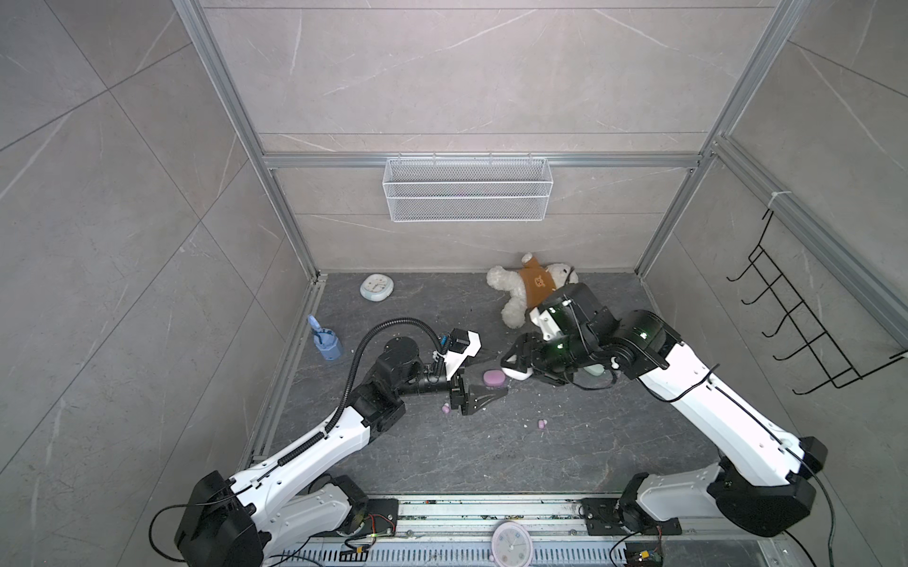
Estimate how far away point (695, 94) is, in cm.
83.6
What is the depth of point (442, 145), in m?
0.921
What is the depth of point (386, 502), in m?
0.761
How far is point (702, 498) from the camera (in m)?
0.505
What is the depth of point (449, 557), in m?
0.710
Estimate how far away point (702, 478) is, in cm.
51.4
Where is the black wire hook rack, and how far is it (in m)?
(841, 374), 0.590 m
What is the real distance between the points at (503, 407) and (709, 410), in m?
0.561
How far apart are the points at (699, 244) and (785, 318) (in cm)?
34.7
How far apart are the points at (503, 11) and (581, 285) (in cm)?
61.3
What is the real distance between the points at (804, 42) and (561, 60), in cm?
48.0
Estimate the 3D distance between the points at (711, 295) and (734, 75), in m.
0.532
